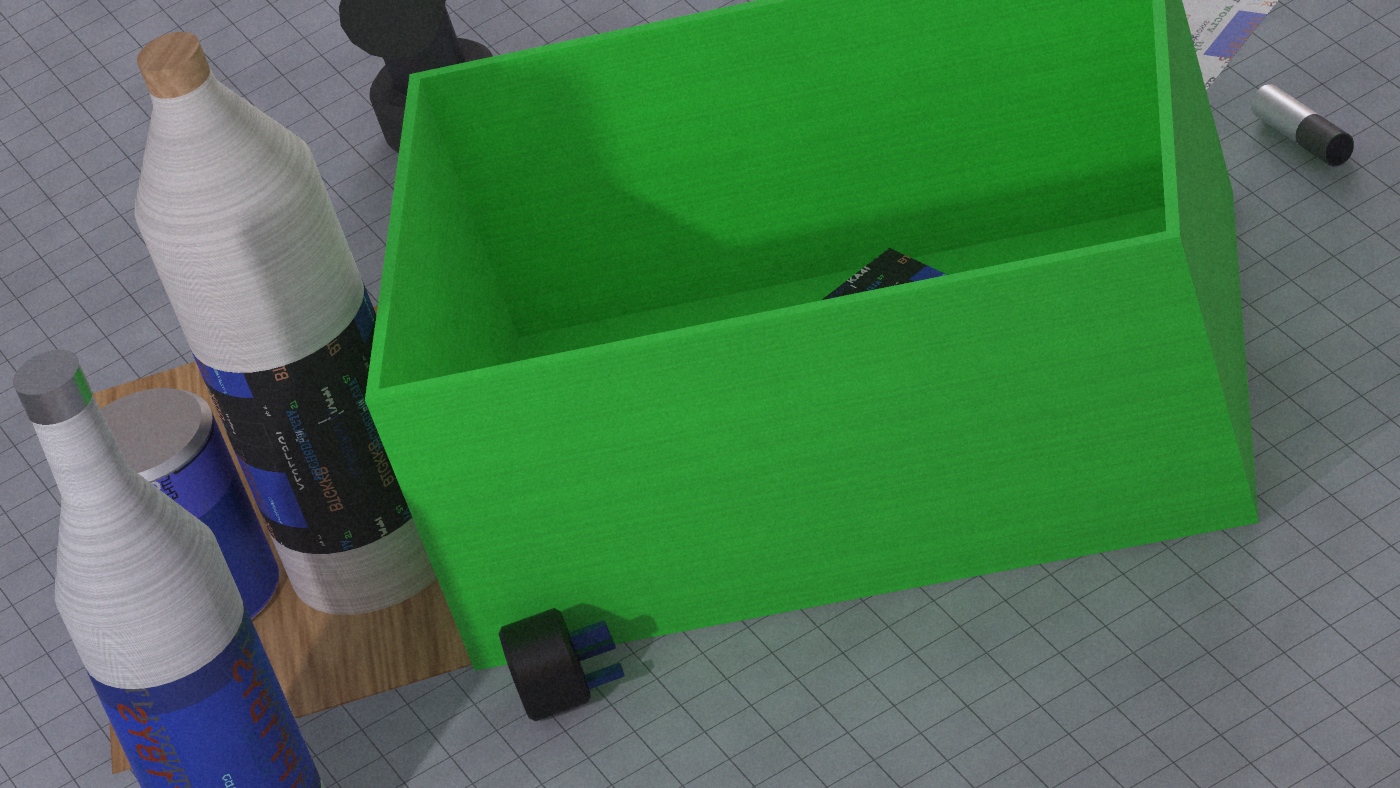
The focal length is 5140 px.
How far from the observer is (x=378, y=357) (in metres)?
2.374

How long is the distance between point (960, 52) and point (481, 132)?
0.243 m

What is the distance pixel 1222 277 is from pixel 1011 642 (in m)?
0.212

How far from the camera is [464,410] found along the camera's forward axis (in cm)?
235.3

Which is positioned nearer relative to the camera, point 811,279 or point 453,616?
point 453,616

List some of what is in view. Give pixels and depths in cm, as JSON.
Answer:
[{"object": "battery", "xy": [1302, 125], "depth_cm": 258.1}]

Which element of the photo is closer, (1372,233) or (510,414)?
(510,414)

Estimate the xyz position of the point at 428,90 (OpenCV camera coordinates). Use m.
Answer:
(-0.135, -0.151, 2.553)

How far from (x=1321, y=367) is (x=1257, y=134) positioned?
20.0 centimetres

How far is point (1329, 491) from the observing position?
7.818ft

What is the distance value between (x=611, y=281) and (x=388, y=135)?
239 millimetres

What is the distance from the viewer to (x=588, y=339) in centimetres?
262.9

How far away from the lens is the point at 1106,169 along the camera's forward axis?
256.9 centimetres

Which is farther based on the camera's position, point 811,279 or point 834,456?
point 811,279

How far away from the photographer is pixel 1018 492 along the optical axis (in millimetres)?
2372

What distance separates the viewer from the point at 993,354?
232.2 centimetres

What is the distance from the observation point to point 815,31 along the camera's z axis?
99.33 inches

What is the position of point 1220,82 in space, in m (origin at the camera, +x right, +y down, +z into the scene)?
(0.269, -0.161, 2.658)
